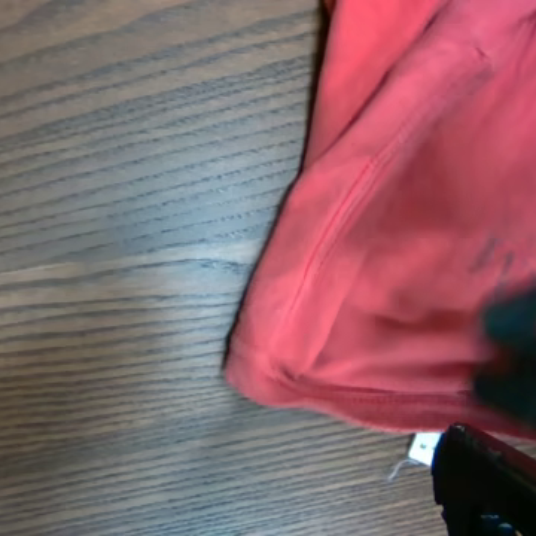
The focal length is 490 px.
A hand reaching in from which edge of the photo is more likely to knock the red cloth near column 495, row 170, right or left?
Right.
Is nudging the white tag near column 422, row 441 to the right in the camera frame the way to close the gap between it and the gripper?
No.
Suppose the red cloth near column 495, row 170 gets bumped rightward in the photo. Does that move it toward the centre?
No.
